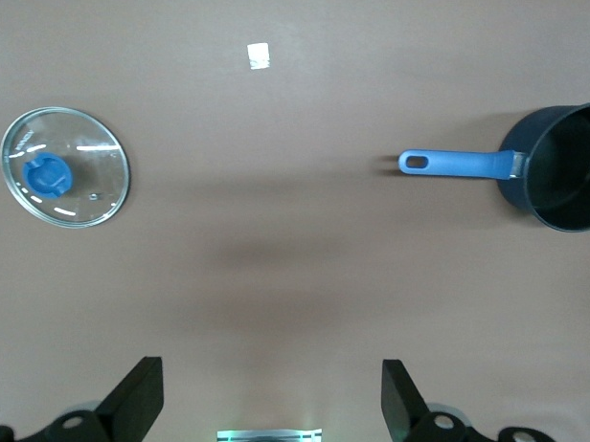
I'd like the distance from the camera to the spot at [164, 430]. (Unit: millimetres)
Looks like 686 mm.

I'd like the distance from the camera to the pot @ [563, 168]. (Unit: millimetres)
Looks like 549 mm.

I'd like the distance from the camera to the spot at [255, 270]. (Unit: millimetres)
Looks like 593 mm.

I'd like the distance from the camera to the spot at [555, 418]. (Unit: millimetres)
Looks like 705 mm.

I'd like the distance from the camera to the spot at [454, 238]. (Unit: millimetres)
Looks like 587 mm.

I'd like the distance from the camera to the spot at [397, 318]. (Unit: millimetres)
Looks like 627 mm.

